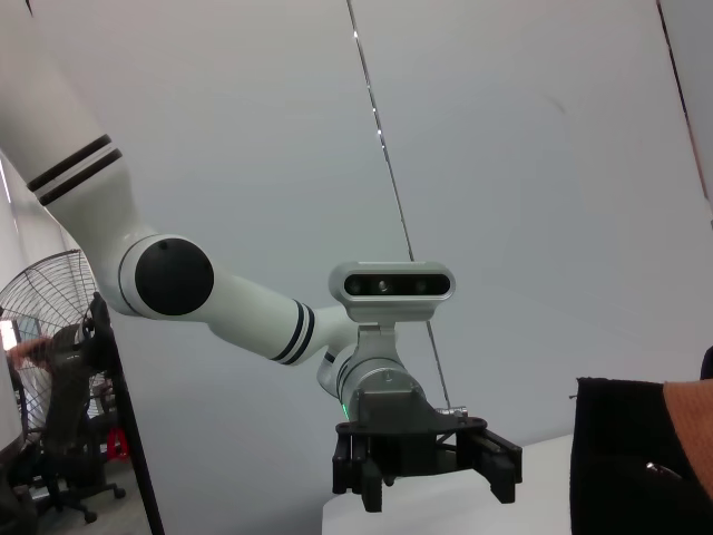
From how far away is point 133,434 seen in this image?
2.857 ft

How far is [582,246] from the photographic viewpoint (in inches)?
35.90

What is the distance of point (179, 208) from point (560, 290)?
0.51m

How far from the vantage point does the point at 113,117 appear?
85.1 centimetres

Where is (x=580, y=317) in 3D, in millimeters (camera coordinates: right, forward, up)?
(293, 915, -65)

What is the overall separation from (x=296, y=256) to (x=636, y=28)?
1.778 feet

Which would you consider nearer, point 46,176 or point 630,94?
point 46,176

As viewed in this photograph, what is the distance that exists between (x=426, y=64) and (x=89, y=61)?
0.42 m

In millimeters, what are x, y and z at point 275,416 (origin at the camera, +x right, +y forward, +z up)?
(-115, 882, -192)

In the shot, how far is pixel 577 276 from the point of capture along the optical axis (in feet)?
3.00

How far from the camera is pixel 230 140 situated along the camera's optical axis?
0.86 meters

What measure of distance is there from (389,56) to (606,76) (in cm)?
29.1

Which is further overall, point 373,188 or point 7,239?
point 7,239

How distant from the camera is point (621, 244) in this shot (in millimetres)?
916

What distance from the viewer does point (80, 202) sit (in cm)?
49.5

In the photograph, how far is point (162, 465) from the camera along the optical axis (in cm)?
87.5

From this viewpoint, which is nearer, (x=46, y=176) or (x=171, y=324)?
(x=46, y=176)
